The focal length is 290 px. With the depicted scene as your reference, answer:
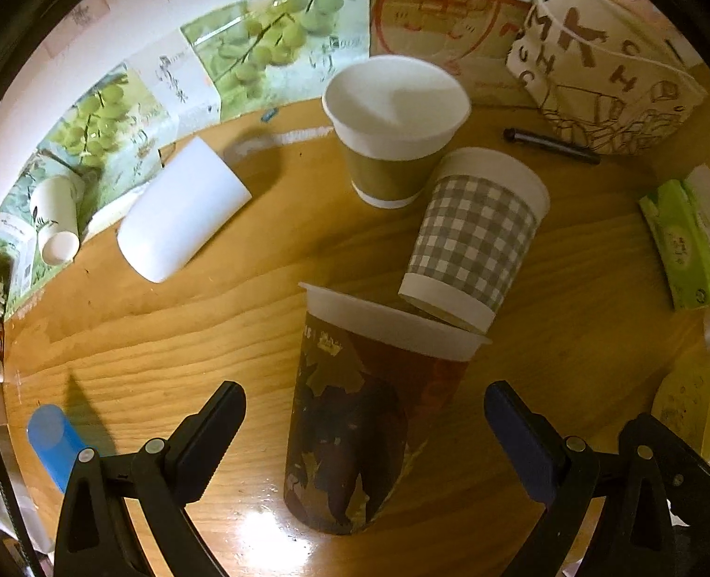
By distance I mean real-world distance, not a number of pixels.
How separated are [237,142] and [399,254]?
0.560ft

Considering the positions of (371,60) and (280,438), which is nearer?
(371,60)

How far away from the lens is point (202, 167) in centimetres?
14.6

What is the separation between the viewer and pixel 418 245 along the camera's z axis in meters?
0.14

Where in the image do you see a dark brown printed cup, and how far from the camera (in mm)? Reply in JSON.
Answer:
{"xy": [357, 410], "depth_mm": 96}

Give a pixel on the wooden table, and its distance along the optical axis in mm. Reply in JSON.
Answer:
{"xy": [152, 335], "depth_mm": 181}

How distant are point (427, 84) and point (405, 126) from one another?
1.35 inches

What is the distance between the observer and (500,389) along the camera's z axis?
0.09 metres

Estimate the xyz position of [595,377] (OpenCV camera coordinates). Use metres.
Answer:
(0.188, 0.067, 0.158)

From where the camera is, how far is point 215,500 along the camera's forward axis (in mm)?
152

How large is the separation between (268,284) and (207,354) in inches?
2.61

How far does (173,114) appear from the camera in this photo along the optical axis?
215 mm

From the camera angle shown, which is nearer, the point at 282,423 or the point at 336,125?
the point at 336,125

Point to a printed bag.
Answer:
(605, 69)

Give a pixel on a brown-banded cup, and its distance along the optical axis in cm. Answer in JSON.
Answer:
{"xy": [394, 134], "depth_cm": 11.6}

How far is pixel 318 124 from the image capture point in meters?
0.21

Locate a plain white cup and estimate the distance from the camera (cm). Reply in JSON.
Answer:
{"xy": [184, 209], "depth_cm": 15.0}

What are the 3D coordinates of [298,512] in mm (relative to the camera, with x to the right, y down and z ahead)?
(-28, 108, 106)

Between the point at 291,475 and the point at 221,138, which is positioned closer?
the point at 291,475

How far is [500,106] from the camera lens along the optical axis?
21.1 centimetres

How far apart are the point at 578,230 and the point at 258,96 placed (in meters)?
0.32

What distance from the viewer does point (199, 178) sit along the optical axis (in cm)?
14.7

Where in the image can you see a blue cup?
[53, 438]
